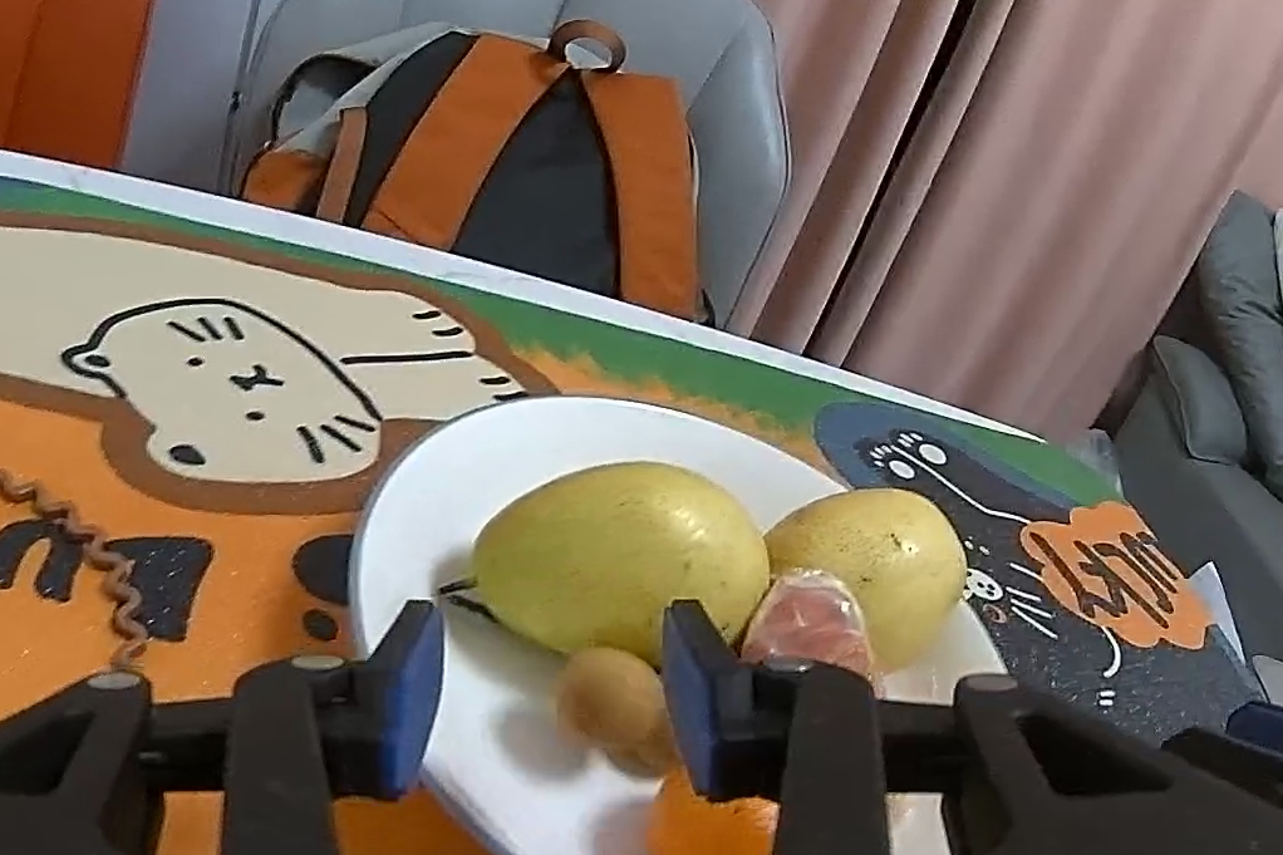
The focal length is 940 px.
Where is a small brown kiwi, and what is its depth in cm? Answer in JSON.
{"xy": [611, 693], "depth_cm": 21.6}
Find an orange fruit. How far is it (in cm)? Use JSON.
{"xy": [694, 835], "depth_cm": 19.4}
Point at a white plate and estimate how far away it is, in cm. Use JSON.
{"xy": [535, 795], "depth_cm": 21.4}
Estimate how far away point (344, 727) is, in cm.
9.9
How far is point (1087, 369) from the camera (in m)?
1.860
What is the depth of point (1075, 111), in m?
1.490
